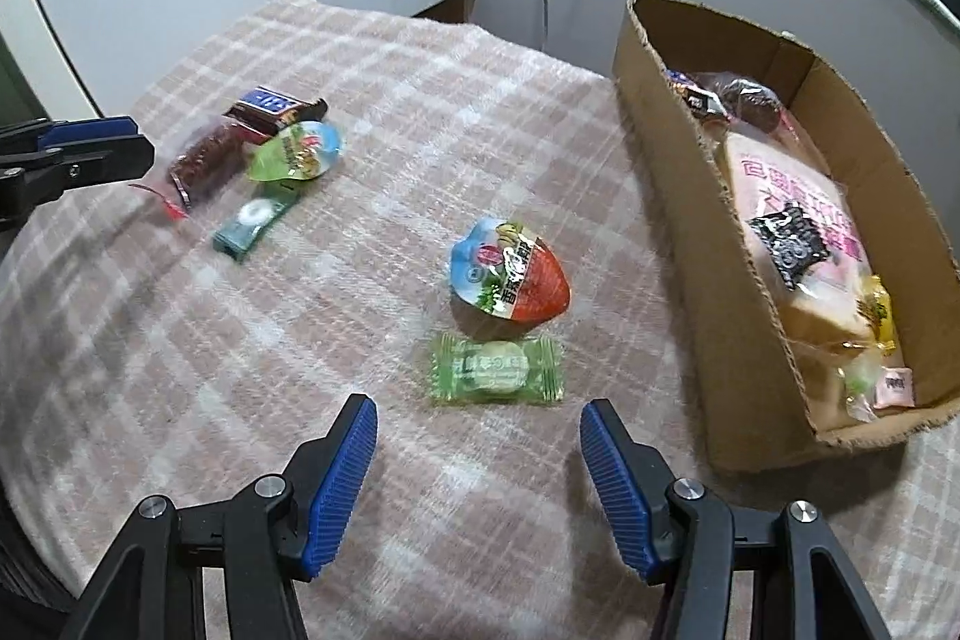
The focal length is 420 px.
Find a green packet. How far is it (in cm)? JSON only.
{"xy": [466, 370], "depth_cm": 14.6}
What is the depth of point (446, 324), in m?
0.158
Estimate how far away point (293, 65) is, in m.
0.245
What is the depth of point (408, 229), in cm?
17.8
